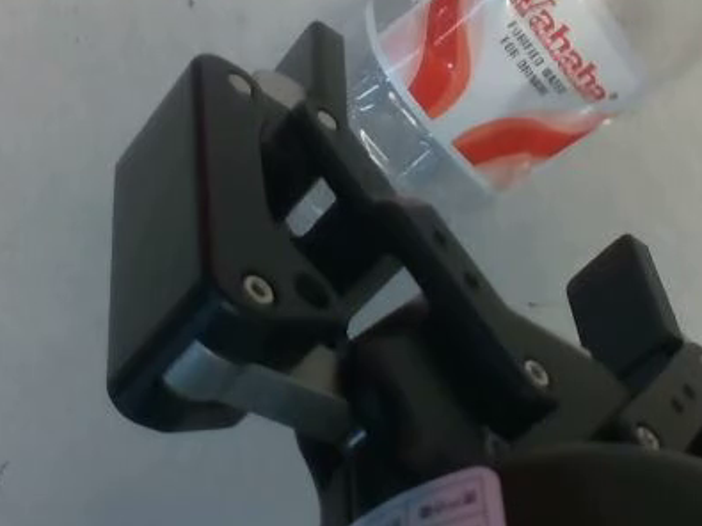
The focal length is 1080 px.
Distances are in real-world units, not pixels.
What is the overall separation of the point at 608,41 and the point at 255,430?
225 mm

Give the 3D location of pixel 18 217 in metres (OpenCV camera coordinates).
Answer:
(-0.112, -0.015, 0.363)

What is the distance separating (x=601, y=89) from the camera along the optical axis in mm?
273

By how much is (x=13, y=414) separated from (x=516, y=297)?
19.9 centimetres

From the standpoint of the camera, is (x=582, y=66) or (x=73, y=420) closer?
(x=582, y=66)

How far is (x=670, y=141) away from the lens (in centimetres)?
35.4

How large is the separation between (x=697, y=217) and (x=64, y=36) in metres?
0.214

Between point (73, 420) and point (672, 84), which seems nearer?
point (672, 84)

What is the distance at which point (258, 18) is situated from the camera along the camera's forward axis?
0.324 m

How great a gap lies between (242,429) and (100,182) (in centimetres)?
12.3

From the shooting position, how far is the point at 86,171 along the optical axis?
1.159 ft

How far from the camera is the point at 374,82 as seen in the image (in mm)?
282

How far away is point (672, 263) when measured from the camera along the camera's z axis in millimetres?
383

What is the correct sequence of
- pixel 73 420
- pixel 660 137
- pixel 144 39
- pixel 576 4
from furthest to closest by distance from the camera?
1. pixel 73 420
2. pixel 660 137
3. pixel 144 39
4. pixel 576 4

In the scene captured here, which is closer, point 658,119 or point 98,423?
point 658,119

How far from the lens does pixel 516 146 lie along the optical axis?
0.282 metres

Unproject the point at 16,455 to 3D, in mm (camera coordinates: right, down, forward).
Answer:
(-135, 78, 433)

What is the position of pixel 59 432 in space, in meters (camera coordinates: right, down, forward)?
(-0.115, 0.067, 0.425)

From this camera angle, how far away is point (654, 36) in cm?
26.9

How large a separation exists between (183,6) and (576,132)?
0.398ft

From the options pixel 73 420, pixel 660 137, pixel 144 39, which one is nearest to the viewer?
pixel 144 39

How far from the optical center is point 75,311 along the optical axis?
1.276 feet
